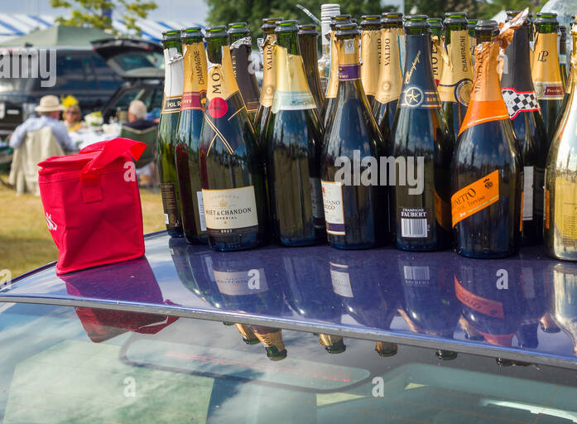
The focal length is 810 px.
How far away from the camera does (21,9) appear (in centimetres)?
4474

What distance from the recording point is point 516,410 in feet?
4.28

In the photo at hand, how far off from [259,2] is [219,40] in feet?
118

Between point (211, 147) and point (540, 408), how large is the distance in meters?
1.17

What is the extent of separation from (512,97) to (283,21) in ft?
2.03

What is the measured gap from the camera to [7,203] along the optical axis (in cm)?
1217

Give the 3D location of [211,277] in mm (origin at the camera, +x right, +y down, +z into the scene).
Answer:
(-169, 145, 1839)

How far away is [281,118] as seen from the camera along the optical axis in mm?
2156

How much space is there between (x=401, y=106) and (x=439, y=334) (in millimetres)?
826

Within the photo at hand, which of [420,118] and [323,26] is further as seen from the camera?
[323,26]

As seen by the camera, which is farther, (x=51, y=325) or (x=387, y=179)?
(x=387, y=179)

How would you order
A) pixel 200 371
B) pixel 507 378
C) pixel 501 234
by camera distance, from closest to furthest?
pixel 507 378 → pixel 200 371 → pixel 501 234

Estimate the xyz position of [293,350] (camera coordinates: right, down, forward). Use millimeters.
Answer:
(10, 245, 1443)

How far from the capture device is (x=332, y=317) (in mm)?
1468

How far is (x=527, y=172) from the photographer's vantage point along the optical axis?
2009 mm

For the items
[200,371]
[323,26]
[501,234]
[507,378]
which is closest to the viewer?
[507,378]

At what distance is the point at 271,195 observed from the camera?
218 cm

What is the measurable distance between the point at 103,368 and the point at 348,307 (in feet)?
1.59

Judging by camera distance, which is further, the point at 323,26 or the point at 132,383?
the point at 323,26

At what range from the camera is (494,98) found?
188 centimetres

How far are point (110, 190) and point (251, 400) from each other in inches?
34.6

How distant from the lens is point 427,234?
6.46 feet

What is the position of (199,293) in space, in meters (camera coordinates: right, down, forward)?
(-0.18, 0.17, 1.71)
